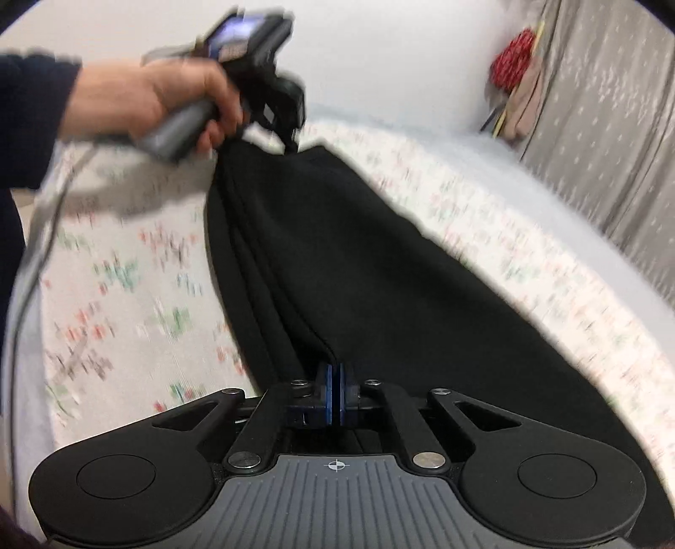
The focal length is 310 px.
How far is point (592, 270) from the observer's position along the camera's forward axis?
1.733 feet

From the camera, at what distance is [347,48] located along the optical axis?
45.22 inches

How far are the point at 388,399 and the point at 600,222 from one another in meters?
2.315

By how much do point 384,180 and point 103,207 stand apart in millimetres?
407

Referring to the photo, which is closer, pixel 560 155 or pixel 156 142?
pixel 156 142

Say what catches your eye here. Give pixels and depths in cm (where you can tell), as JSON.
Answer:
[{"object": "floral bedspread", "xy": [126, 275], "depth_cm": 19.5}, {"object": "black pants", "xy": [379, 275]}]

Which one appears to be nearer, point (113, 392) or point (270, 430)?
point (270, 430)

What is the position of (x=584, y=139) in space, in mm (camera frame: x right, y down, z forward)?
(1681, -1049, 1447)

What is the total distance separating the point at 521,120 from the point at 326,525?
2485 mm

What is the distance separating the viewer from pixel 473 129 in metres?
2.042

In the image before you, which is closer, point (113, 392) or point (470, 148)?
point (113, 392)

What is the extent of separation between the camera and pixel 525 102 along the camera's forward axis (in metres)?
1.638

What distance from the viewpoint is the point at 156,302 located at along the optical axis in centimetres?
18.8

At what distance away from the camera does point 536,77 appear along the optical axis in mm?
1498

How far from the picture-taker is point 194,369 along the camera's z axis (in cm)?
16.4

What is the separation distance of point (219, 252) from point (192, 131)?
0.105 metres

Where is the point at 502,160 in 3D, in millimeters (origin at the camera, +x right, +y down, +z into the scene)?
(669, -542, 1075)

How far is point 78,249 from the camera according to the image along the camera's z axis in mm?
193
